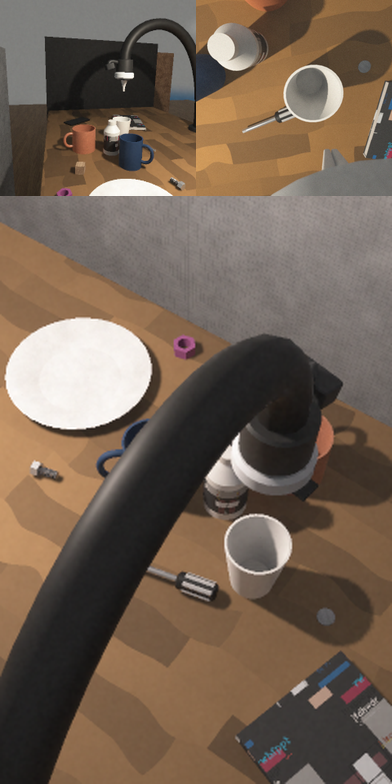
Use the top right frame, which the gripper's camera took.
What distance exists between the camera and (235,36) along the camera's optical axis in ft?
0.627

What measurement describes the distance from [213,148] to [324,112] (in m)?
0.269

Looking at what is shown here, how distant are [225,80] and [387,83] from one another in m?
0.303

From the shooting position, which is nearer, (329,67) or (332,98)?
(332,98)

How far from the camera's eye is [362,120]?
0.330 m

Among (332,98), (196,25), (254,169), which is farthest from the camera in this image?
(254,169)

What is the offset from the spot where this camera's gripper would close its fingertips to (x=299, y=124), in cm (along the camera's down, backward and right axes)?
(2.1, -23.5, -1.2)

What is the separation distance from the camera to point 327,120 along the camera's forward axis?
33.2cm

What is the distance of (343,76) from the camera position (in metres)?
0.305

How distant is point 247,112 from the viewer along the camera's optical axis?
0.332m

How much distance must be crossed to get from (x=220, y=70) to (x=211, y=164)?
0.224 metres

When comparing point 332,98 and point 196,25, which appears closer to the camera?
point 332,98

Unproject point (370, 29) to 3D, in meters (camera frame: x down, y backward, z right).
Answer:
(-0.117, -0.281, 0.131)

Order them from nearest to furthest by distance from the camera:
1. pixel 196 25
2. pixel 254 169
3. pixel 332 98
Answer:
1. pixel 332 98
2. pixel 196 25
3. pixel 254 169

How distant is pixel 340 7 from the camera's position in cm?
27.2

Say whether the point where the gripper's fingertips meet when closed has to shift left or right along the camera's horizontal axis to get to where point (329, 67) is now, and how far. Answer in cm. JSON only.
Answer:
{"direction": "right", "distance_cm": 4.3}

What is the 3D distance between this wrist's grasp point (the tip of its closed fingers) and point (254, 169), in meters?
0.322

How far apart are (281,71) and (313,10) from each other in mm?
117

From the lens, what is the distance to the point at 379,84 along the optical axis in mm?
307

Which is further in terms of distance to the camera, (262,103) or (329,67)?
(262,103)

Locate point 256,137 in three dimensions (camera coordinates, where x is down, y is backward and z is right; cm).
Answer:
(8.5, -34.8, -7.9)

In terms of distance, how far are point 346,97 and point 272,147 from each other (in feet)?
0.618

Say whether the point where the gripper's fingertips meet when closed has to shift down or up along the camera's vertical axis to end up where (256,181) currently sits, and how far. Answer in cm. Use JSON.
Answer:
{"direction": "down", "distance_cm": 16.2}

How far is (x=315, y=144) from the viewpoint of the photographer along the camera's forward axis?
349mm

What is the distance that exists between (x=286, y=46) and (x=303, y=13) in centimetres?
6.1

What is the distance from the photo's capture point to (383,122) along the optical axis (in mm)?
313

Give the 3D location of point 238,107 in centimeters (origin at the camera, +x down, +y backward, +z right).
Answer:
(1.9, -33.0, -11.2)
